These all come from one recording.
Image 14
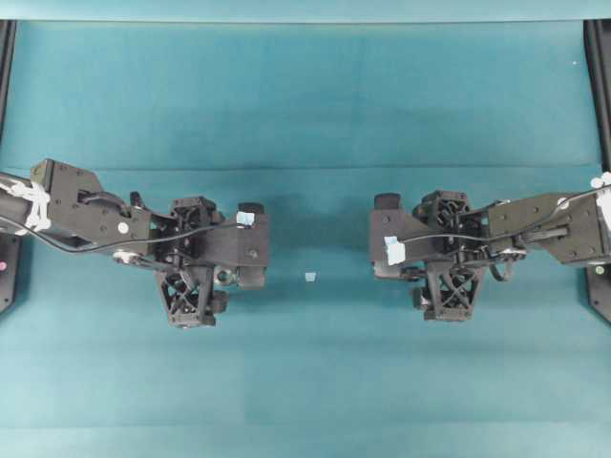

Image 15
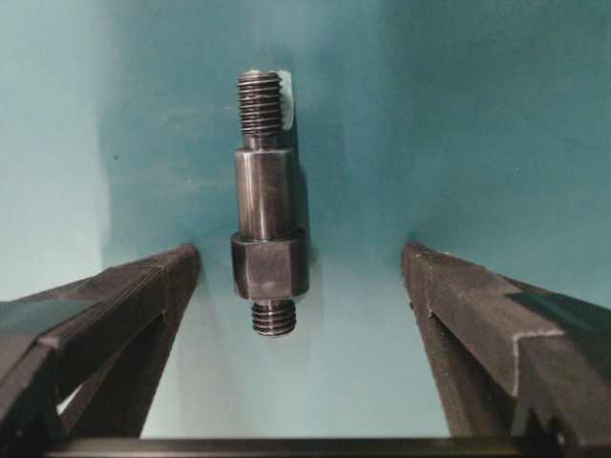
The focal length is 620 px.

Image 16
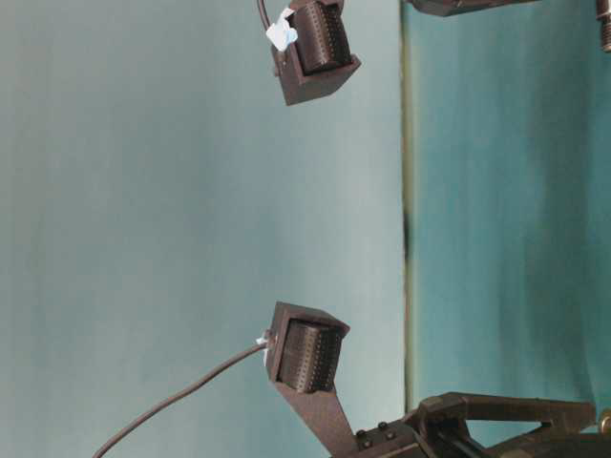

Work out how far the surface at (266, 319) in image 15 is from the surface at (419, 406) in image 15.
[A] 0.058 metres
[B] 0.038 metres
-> [A] 0.058 metres
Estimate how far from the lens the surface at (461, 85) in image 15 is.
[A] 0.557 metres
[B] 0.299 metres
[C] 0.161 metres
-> [C] 0.161 metres
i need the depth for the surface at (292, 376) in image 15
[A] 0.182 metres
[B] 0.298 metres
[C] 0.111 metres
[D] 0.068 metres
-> [A] 0.182 metres
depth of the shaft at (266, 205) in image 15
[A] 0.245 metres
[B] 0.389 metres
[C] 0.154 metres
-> [C] 0.154 metres
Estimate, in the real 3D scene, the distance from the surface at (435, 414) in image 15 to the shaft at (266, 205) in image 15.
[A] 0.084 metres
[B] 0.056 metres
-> [A] 0.084 metres
